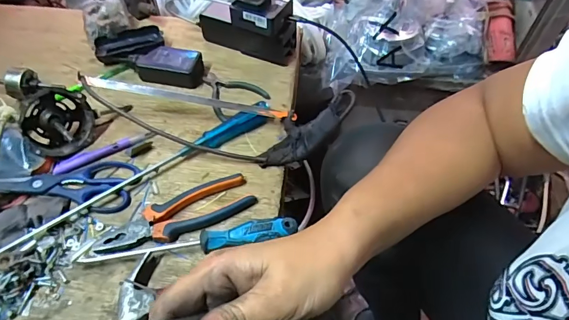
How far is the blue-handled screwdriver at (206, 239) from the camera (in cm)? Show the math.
Edges: (78, 262), (293, 219)
Physical span parallel to the image plane ≈ 25.2 cm
Span in the image = √((293 - 78)² + (262 - 219)²) = 219 px
Focal length ≈ 400 px
Distance = focal length × physical span / span in the image = 400 × 25.2 / 219 = 46.0 cm
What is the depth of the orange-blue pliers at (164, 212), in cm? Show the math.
Edges: (100, 241), (246, 182)
Physical span parallel to the image plane ≈ 19.3 cm
Span in the image = √((246 - 100)² + (241 - 182)²) = 157 px
Distance = focal length × physical span / span in the image = 400 × 19.3 / 157 = 49.2 cm
